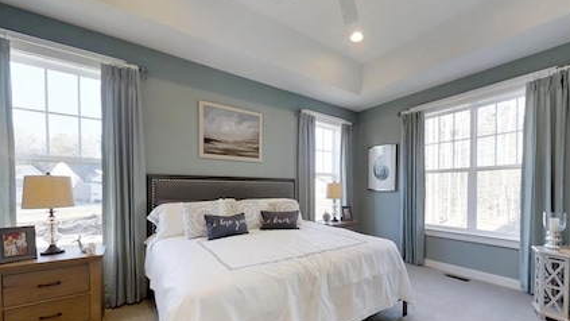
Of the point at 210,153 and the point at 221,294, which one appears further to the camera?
the point at 210,153

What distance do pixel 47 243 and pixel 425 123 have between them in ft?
16.2

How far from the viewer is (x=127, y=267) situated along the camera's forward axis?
3.01m

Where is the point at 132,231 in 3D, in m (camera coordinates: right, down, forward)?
(-1.59, 0.81, 3.10)

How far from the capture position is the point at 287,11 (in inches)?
132

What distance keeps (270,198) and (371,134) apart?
2408 millimetres

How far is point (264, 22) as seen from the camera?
351 cm

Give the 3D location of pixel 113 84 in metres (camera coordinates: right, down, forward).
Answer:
(-1.71, -0.73, 3.21)

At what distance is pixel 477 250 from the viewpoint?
3290 mm

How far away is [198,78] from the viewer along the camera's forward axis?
3777 millimetres

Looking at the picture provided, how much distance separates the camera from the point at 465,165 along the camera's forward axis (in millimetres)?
3635

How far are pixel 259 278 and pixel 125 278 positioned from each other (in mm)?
2157

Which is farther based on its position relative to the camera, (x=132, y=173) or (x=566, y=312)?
(x=132, y=173)

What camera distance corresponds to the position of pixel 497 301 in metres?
2.52

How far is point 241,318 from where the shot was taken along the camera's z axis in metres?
1.42

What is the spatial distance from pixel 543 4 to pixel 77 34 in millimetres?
4483

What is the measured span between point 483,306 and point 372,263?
1543 mm

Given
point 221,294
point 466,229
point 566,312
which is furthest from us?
point 466,229

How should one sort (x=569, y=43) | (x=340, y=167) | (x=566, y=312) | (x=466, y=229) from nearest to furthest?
(x=566, y=312) → (x=569, y=43) → (x=466, y=229) → (x=340, y=167)

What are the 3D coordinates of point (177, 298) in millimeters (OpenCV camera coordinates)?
(-526, 712, 1376)

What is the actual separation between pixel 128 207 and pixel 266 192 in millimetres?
1714

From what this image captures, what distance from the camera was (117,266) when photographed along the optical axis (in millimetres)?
2971

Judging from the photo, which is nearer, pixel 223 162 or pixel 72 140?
pixel 72 140
